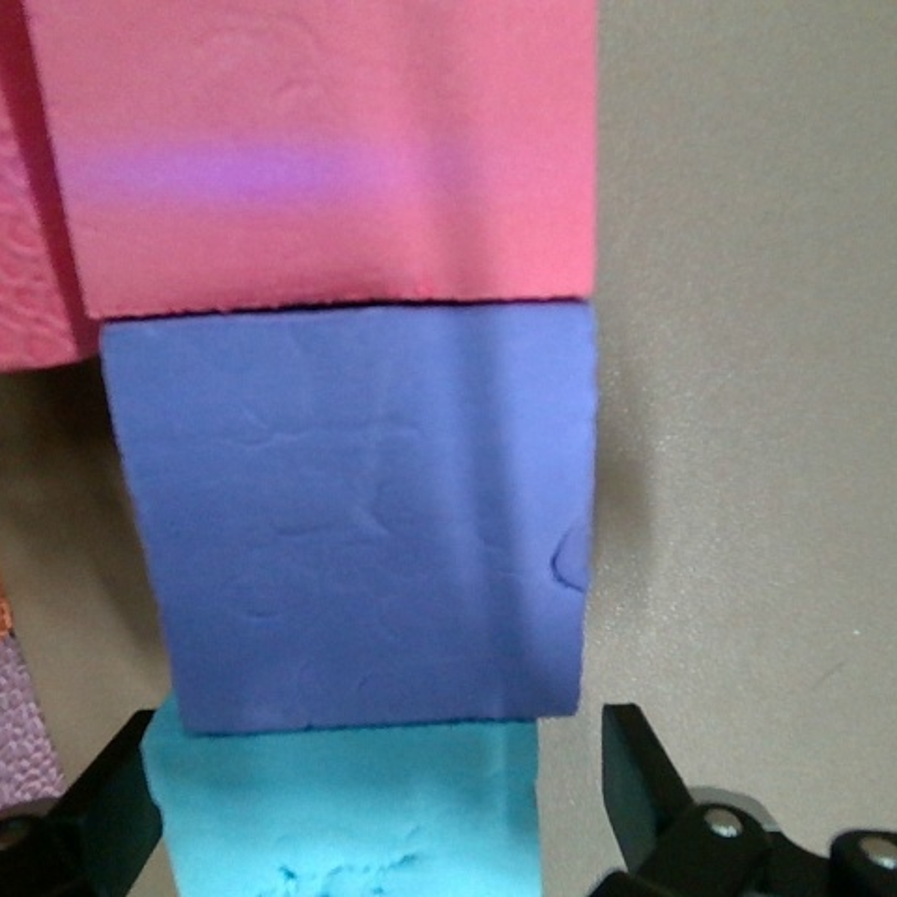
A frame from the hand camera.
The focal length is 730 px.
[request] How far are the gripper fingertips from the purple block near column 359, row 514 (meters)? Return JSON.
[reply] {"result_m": 0.087}
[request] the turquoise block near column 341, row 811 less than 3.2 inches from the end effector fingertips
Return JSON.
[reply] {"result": true}
